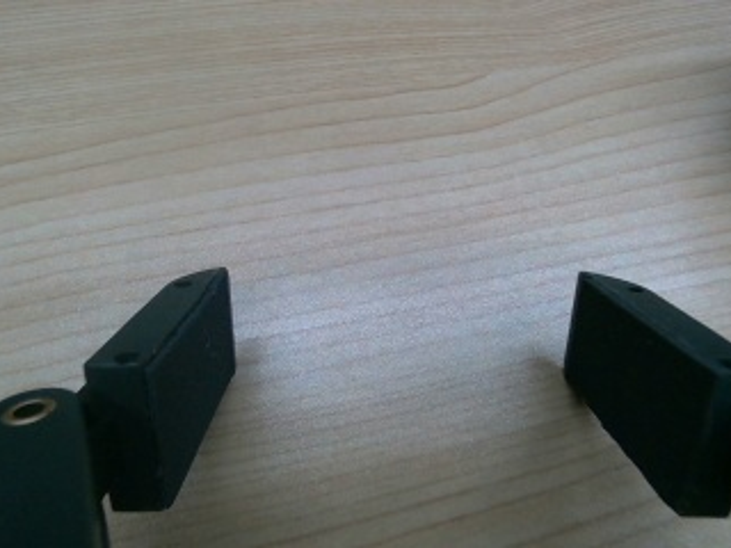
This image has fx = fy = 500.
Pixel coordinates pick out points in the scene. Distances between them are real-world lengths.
> How long would a straight line from the spot at pixel 238,211 to the spot at pixel 302,293 be?
About 1.1 inches
> Give the 3D distance separating the spot at pixel 277,437 and the spot at pixel 275,514.
About 0.6 inches
> i need the depth for the spot at pixel 387,446
About 3.9 inches
> Can you tell how far the spot at pixel 302,293 is from the camera?
About 4.5 inches
> Give an estimate of the distance between the spot at pixel 19,334 and the spot at pixel 460,473.
About 3.9 inches
